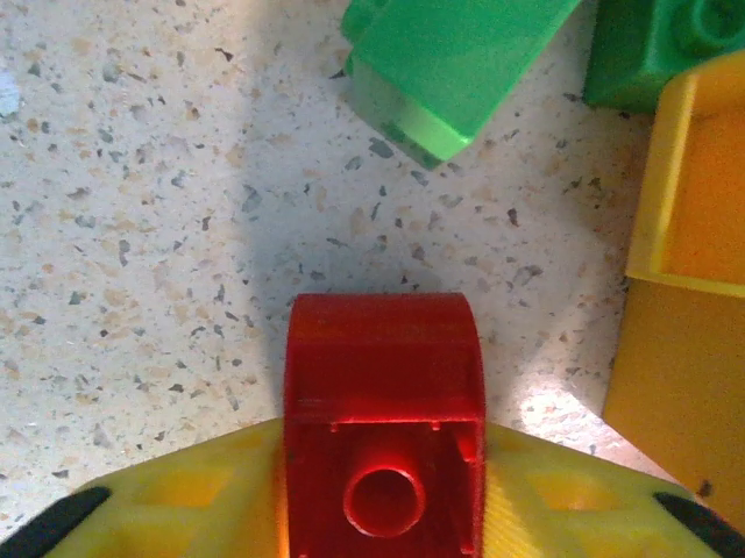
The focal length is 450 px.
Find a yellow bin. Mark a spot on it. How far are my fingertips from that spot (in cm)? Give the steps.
Where the fingertips would meet: pixel (378, 444), depth ~ 9.3 cm
Yellow bin: pixel (676, 395), depth ~ 7.5 cm
Forward = object depth - fingertip depth = 7.5 - 9.3 = -1.8 cm
Right of the fingertips ~ 4.9 cm
Down from the fingertips ~ -1.5 cm
Straight-line distance = sqrt(forward**2 + right**2 + down**2) = sqrt((-1.8)**2 + 4.9**2 + (-1.5)**2) = 5.4 cm
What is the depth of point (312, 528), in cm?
7.6
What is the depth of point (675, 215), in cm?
7.1
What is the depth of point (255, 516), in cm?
6.5
